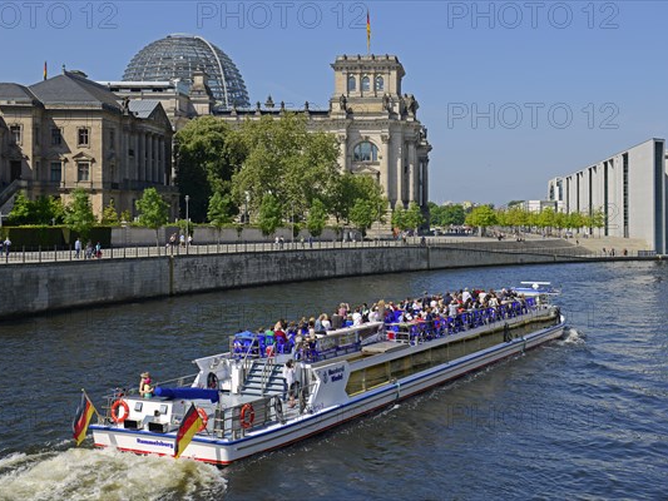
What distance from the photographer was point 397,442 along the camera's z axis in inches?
1121

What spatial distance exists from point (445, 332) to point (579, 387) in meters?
6.40

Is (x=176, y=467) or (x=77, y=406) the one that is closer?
(x=176, y=467)

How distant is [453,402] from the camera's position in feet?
113

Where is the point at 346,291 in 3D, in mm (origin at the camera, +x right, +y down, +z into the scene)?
(1165, 3799, 78032)

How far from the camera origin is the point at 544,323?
5082 cm

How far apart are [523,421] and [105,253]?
46815mm

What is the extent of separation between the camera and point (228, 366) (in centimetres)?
3008

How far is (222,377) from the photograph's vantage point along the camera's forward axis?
29998 millimetres

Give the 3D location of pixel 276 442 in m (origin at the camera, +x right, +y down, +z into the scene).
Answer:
(-1.83, 6.10, 26.49)

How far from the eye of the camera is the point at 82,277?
58.7 m

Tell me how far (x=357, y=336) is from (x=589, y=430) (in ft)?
31.0

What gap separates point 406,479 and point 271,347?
7.80 meters

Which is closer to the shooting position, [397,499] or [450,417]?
[397,499]

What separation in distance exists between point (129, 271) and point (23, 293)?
11.5 m

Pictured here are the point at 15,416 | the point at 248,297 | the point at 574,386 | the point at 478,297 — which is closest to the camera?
the point at 15,416

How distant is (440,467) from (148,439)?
8.95 m

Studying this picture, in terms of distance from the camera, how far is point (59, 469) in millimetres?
24178

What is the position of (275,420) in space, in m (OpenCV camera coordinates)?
(-1.92, 5.53, 27.22)

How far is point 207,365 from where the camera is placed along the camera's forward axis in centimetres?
3016

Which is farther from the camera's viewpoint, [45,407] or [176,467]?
[45,407]

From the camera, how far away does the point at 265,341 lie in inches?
1225

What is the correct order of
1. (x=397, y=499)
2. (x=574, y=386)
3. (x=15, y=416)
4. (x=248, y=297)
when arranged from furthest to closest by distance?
(x=248, y=297) > (x=574, y=386) > (x=15, y=416) > (x=397, y=499)
